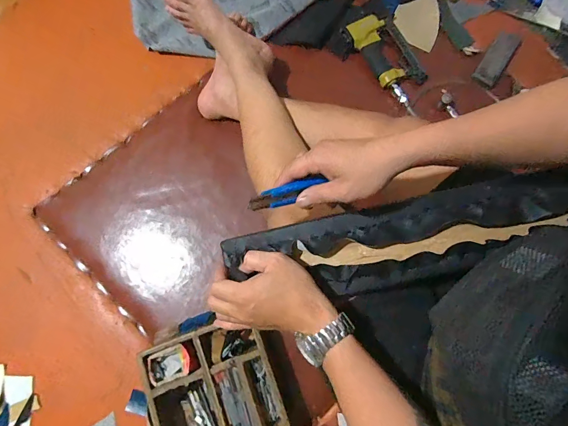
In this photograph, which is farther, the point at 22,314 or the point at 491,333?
the point at 22,314

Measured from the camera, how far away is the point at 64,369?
69.1cm

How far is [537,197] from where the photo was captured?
439 millimetres

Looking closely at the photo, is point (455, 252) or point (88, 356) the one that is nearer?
point (455, 252)

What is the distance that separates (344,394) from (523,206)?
32.1 centimetres

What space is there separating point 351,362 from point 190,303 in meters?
0.433

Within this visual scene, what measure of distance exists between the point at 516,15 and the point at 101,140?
3.414 feet

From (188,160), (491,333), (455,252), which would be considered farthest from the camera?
(188,160)

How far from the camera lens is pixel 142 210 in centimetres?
75.5

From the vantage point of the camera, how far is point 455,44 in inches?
32.67

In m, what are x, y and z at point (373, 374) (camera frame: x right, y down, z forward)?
(0.094, 0.170, 0.363)

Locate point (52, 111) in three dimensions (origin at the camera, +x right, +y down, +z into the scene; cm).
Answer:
(-55.0, -24.2, 81.8)

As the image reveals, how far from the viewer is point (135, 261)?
0.734 metres

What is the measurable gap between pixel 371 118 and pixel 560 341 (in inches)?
17.39

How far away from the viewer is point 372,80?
802 millimetres

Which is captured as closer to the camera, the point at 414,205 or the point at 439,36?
the point at 414,205

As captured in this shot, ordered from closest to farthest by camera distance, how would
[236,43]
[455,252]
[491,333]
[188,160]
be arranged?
[491,333] → [455,252] → [236,43] → [188,160]

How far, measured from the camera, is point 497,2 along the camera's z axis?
856 millimetres

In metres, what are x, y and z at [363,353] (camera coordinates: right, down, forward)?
(0.086, 0.152, 0.373)

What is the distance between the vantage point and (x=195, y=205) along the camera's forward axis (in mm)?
765

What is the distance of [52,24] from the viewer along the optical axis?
85.6 centimetres

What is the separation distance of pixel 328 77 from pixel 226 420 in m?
0.739

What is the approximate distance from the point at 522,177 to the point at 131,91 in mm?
785
